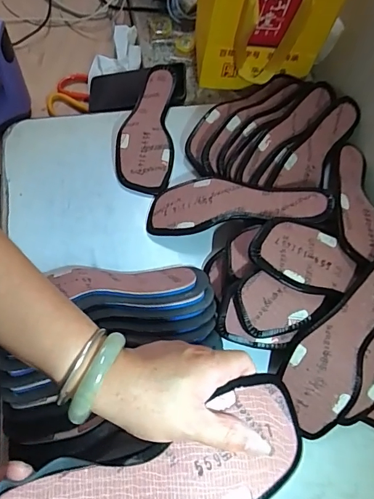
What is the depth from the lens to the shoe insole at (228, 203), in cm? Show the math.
Edge pixels: (146, 218), (330, 196)
Physical size across the line of sight ≈ 23.9 cm
Size in the image = √((330 − 146)² + (218 − 196)²) = 185 px
Focal length ≈ 410 px
Depth = focal length × physical size ÷ size in the image = 410 × 23.9 ÷ 185 = 53.0 cm
